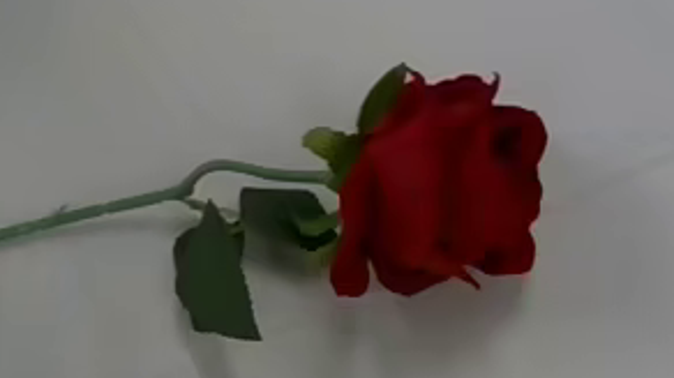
Q: If the robot exchanged the positions of the rose at (451, 178) and the leaf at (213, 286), would the leaf appear on the right or left of the rose at (451, 178)?
A: Right
Q: Picture this frame reflected across its vertical center line. On which side of the rose at (451, 178), right or left, does the leaf land?
A: Right
